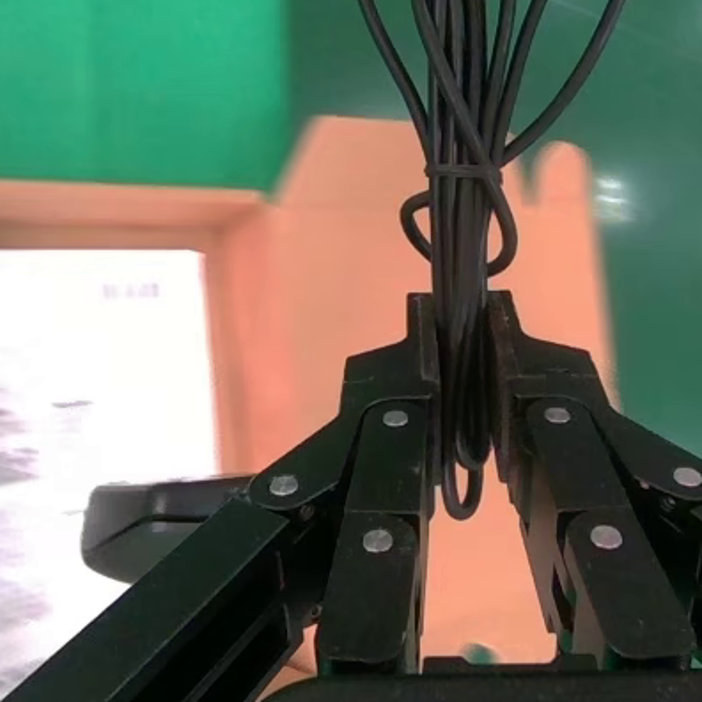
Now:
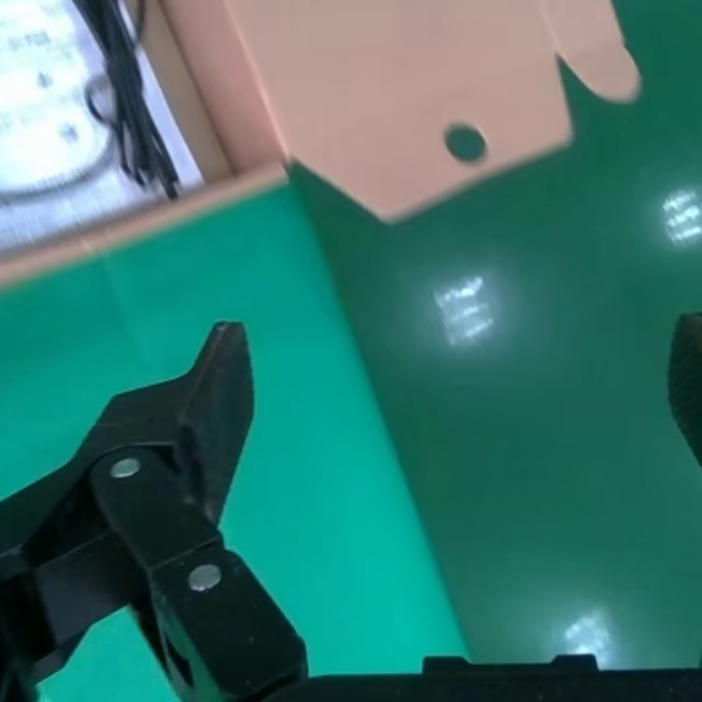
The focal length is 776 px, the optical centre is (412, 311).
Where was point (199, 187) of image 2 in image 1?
hidden
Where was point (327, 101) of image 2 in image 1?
hidden
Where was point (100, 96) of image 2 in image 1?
hidden
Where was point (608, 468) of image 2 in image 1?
out of view
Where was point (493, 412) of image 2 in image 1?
out of view
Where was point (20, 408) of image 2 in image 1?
out of view
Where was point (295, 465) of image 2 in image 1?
out of view
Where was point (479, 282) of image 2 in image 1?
out of view
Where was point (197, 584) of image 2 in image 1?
on the gripper
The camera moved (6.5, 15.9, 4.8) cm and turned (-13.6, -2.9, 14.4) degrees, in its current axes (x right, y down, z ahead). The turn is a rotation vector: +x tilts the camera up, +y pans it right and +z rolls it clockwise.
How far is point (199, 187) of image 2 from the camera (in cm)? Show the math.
Match in image 1: hidden, so can't triangulate
Depth ≈ 35.7 cm
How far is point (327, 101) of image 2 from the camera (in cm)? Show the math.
Match in image 1: hidden, so can't triangulate
Depth ≈ 34.6 cm
